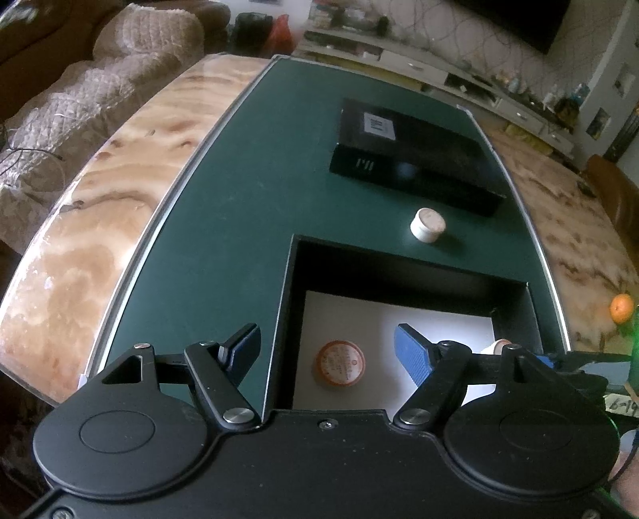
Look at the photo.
Query: What depth does the camera see the sofa at (100, 80) at?
Options: 63.6 cm | 289.6 cm | 174.7 cm | 105.5 cm
Result: 63.6 cm
Query: What depth does the camera see point (294, 78) at?
Options: 29.8 cm | 57.6 cm
Result: 57.6 cm
Query: What depth does the camera see point (394, 71) at?
Options: 88.9 cm | 48.5 cm | 162.9 cm | 26.4 cm
Result: 162.9 cm
Query: What depth does the camera see point (441, 143) at?
Options: 43.4 cm | 28.9 cm | 19.2 cm | 65.3 cm
Result: 43.4 cm
Query: What depth does the camera see point (110, 176) at?
Options: 69.7 cm | 32.6 cm | 15.3 cm
Result: 32.6 cm
Query: What depth does the camera see point (158, 103) at?
Options: 73.6 cm | 27.9 cm | 45.3 cm | 119.6 cm
Result: 45.3 cm
